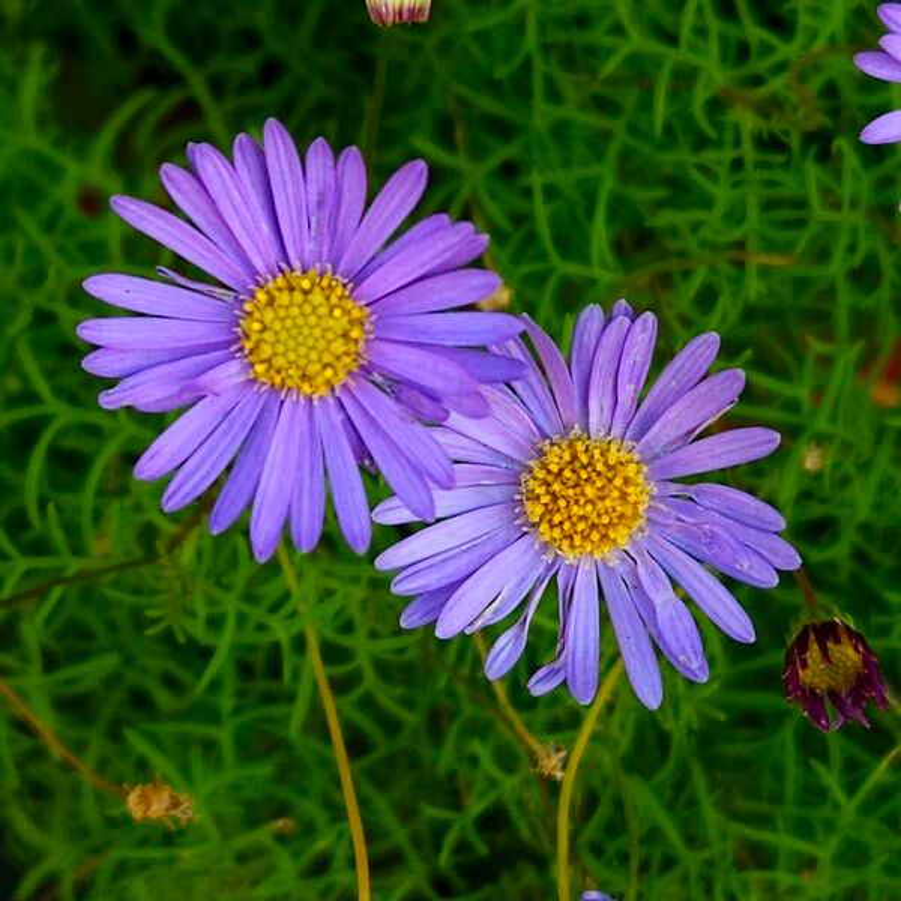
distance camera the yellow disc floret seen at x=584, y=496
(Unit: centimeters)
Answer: About 11.6 centimeters
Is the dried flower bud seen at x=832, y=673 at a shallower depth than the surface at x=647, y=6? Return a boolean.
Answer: True
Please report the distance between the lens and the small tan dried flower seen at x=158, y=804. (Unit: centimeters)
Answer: About 11.1 centimeters
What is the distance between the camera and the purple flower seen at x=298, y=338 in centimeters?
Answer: About 11.0 centimeters
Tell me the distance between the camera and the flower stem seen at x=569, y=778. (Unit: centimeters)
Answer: About 11.5 centimeters
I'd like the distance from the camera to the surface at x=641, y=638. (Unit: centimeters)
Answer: About 11.4 centimeters
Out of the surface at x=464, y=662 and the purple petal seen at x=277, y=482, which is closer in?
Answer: The purple petal seen at x=277, y=482
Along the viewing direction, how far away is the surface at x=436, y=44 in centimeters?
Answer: About 14.3 centimeters
